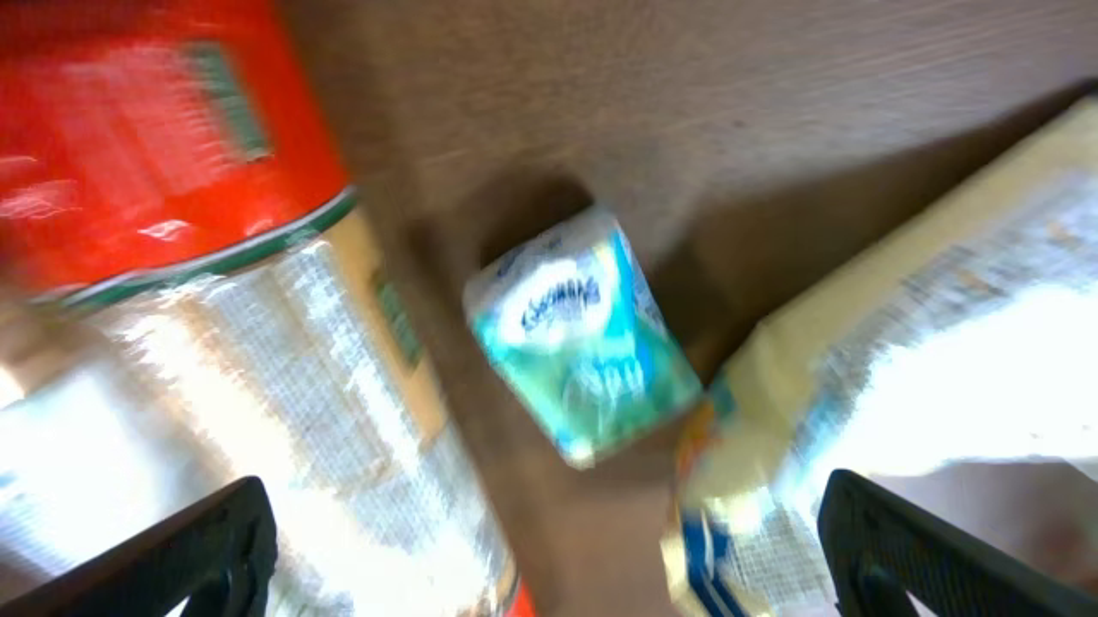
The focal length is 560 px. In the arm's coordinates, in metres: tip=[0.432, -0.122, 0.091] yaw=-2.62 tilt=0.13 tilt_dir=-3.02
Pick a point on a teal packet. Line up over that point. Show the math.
Teal packet: at (561, 311)
Where the gripper would land: (515, 297)
Gap right in the image ≈ 0.013 m
Gap up in the image ≈ -0.005 m
Image right, in the arm's axes = (cos(yaw), sin(yaw)) = (cos(-2.62), sin(-2.62)) = (-0.867, -0.498)
Image up, in the arm's axes = (-sin(yaw), cos(yaw)) = (0.498, -0.867)
Move = gap right × image right + gap up × image up = 0.013 × (-0.867, -0.498) + (-0.005) × (0.498, -0.867) = (-0.014, -0.002) m
Goal = tip + move = (0.432, -0.122) + (-0.014, -0.002) = (0.418, -0.124) m
Length of the move = √((-0.014)² + (-0.002)²) = 0.014 m
Lined up before moving (within 0.02 m)? 0.014 < 0.02, so yes
